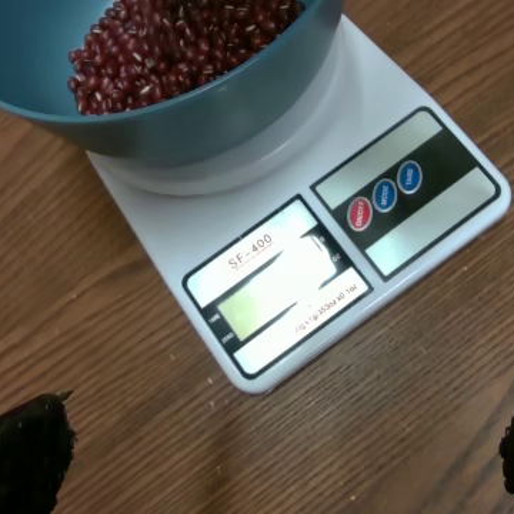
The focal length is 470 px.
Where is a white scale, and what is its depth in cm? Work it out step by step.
Pixel: (293, 229)
Edges: (166, 282), (432, 99)
Apparent span = √((432 − 166)² + (282 − 99)²) = 323 px
Real span ≈ 15.1 cm
Distance from the camera = focal length × real span ÷ apparent span = 470 × 15.1 ÷ 323 = 22.0 cm
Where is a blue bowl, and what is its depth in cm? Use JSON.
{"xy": [4, 40], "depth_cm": 19.8}
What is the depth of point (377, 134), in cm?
21.7
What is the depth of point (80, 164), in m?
0.26
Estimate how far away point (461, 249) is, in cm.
21.0
